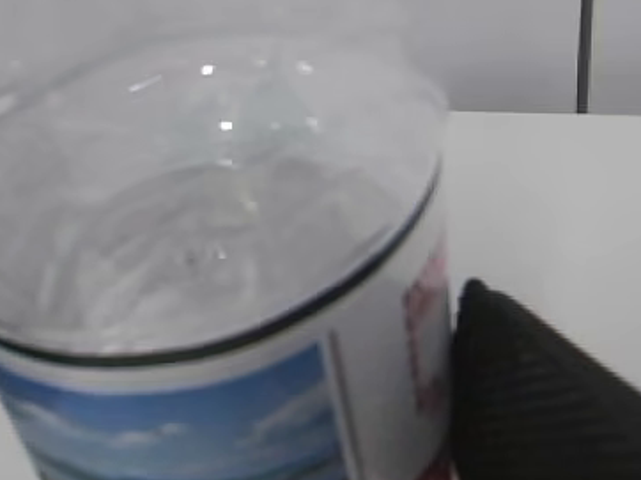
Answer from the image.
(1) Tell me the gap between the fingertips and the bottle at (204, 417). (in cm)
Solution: 3.5 centimeters
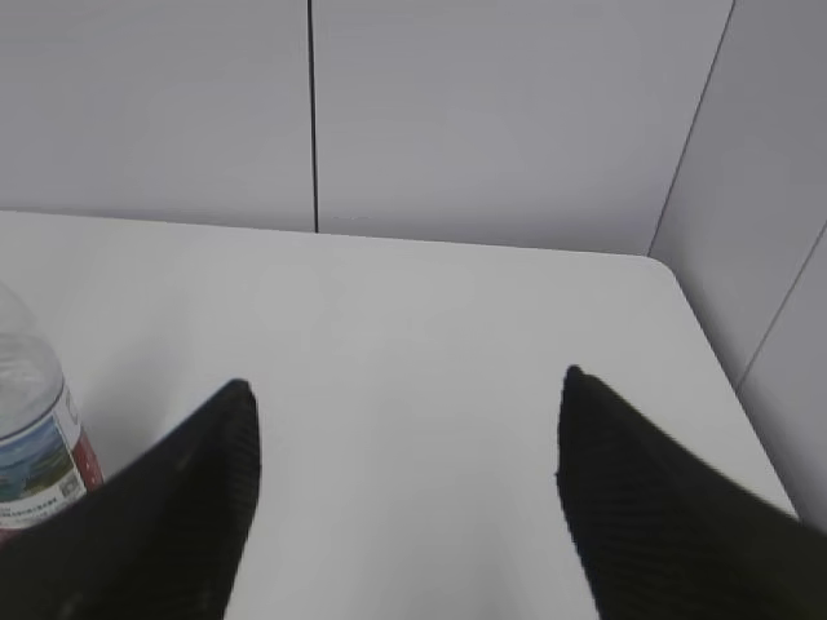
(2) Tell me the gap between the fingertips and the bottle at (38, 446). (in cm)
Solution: 27.9 centimeters
